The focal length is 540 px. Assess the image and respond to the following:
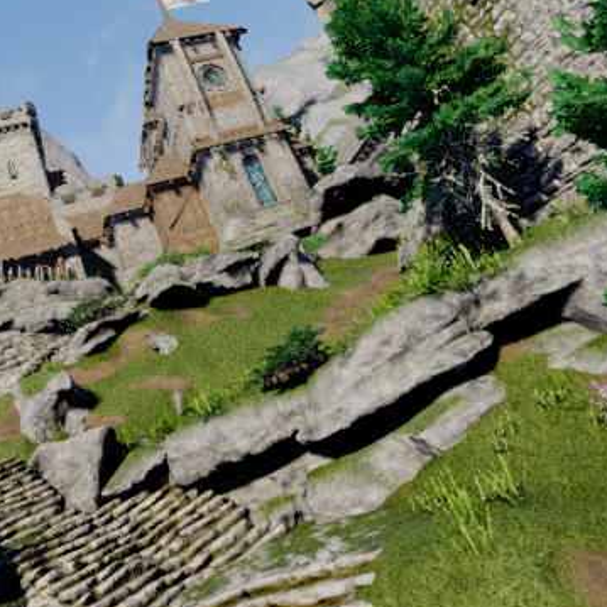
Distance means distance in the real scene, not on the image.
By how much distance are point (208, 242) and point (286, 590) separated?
28809mm

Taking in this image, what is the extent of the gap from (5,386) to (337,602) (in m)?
16.0

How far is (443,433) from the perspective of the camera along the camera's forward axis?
9722 millimetres

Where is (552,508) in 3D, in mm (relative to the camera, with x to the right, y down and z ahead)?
(2712, 2266, 6981)

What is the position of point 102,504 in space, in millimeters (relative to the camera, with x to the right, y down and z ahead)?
(-4695, 4608, 12320)

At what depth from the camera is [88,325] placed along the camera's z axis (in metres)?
19.2

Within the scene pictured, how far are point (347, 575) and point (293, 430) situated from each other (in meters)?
3.89

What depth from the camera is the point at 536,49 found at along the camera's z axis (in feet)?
52.2

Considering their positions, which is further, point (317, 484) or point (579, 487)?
point (317, 484)

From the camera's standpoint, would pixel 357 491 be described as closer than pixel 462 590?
No

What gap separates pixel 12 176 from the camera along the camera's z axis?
54551 millimetres

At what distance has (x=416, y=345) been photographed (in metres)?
10.6

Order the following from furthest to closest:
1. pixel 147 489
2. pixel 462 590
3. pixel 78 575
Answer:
pixel 147 489
pixel 78 575
pixel 462 590

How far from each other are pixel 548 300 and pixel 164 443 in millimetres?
8791

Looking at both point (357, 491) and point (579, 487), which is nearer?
point (579, 487)

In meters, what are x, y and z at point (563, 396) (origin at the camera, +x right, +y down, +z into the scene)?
(3.85, 1.35, 9.29)

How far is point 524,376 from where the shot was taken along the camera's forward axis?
10.2 metres

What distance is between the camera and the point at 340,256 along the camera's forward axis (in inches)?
1108

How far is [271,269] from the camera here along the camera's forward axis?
23312 millimetres

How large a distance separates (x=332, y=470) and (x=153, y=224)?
30056mm

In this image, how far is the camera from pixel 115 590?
30.2 feet

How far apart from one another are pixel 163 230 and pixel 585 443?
101 feet

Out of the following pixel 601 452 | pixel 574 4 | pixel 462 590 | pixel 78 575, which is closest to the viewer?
pixel 462 590
